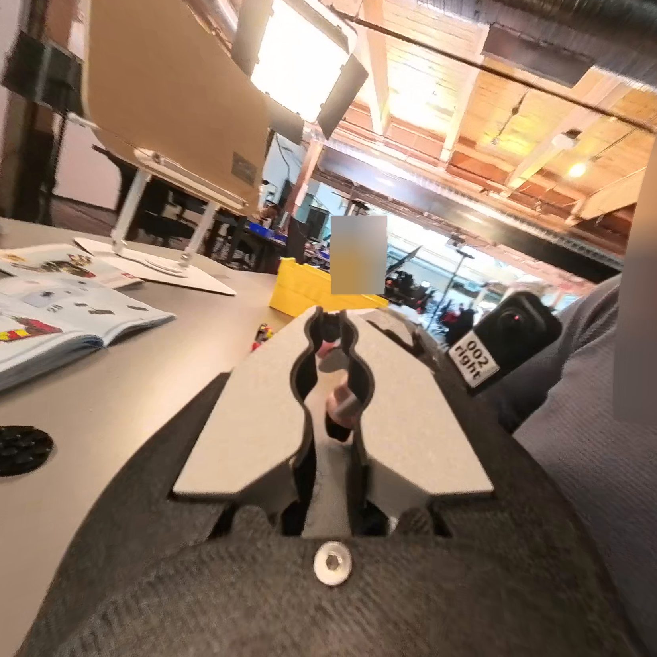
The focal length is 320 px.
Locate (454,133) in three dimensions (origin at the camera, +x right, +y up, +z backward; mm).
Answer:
(1783, 2712, -4617)

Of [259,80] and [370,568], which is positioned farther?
[259,80]

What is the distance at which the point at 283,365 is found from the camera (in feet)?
0.322

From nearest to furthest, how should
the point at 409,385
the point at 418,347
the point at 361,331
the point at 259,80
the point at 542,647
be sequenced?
the point at 542,647 → the point at 409,385 → the point at 361,331 → the point at 418,347 → the point at 259,80

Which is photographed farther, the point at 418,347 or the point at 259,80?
the point at 259,80

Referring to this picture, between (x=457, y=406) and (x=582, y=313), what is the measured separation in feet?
1.076

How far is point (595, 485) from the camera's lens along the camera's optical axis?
20.4cm

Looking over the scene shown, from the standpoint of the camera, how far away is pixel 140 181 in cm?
49.9

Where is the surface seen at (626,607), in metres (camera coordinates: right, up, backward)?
(0.165, -0.155, -0.164)

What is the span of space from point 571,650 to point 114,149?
564 mm

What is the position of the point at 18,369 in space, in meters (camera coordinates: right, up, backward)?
(-0.184, -0.026, -0.196)

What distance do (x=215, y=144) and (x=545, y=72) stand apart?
2.755m

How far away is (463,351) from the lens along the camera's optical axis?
0.887ft

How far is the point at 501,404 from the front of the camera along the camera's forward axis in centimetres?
37.4

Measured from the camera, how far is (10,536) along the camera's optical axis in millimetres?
123

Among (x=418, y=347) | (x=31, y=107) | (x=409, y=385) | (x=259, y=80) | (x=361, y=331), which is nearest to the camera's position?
(x=409, y=385)

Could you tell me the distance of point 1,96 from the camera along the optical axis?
11.184ft

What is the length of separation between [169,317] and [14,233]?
0.259 m

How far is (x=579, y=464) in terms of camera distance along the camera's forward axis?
0.725 feet

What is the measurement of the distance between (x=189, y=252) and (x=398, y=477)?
68.1 centimetres

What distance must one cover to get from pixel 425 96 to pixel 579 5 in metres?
3.359

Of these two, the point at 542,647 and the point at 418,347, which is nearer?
the point at 542,647

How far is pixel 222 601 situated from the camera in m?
0.044
